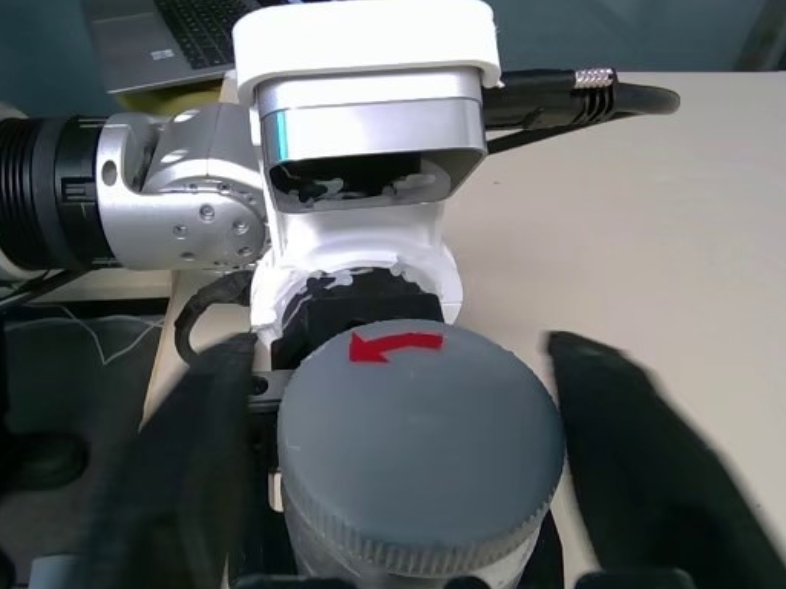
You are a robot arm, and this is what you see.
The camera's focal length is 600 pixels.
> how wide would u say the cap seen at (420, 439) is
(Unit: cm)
In reality, the cap seen at (420, 439) is 5.1 cm wide.
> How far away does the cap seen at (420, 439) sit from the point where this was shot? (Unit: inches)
Measured from the camera, the cap seen at (420, 439) is 4.3 in away.
